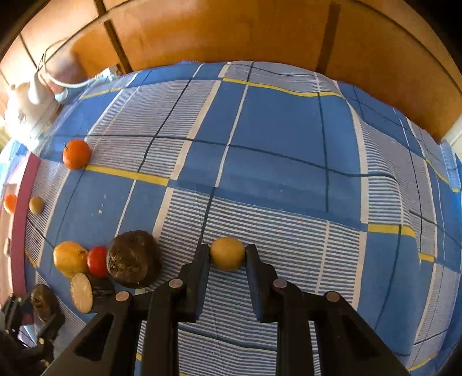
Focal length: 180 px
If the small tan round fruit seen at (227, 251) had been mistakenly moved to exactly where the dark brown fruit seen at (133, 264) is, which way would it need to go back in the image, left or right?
right
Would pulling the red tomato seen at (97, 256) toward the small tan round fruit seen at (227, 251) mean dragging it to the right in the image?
yes
